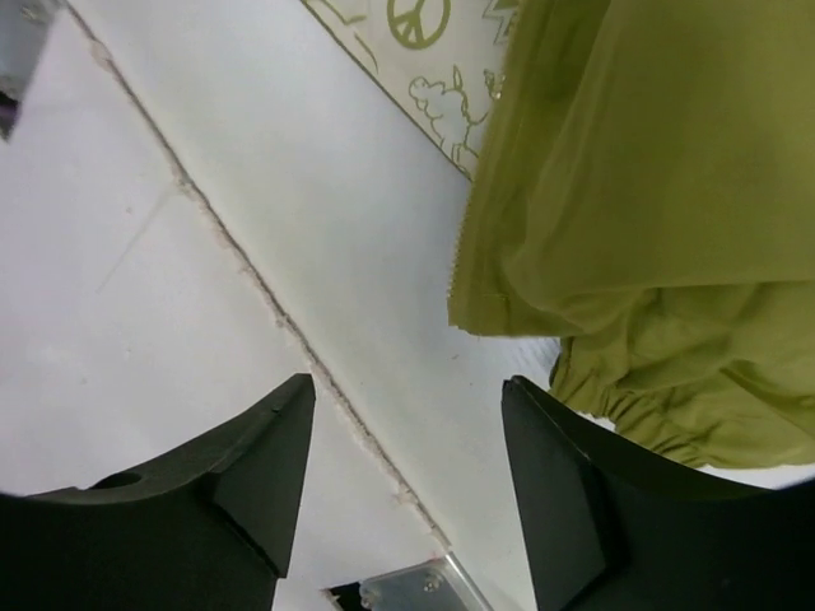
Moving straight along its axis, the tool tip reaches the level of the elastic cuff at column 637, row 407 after 0.02 metres.
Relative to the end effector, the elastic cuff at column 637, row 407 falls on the right.
